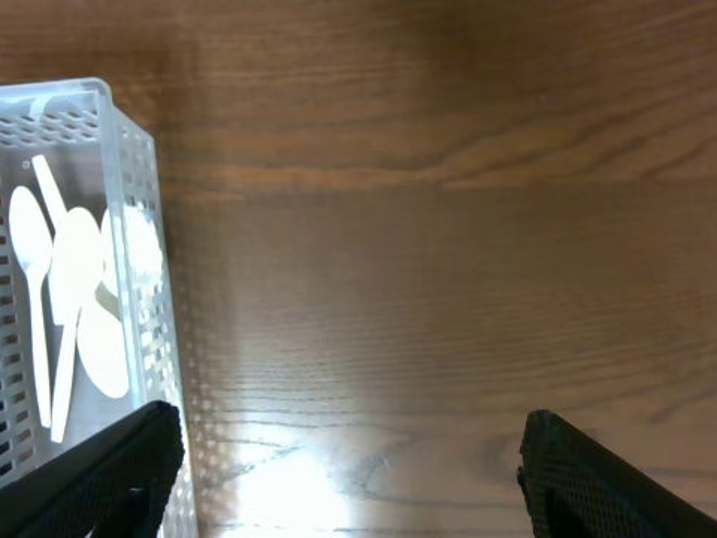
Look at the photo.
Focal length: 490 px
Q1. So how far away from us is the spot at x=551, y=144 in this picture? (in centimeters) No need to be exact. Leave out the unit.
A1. 35

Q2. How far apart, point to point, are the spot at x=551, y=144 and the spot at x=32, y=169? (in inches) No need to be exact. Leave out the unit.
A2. 14

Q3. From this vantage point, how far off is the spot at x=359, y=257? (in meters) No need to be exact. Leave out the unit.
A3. 0.35

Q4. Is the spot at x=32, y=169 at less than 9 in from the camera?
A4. no

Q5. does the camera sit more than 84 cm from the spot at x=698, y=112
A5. no

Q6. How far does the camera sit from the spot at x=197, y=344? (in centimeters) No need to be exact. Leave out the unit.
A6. 35

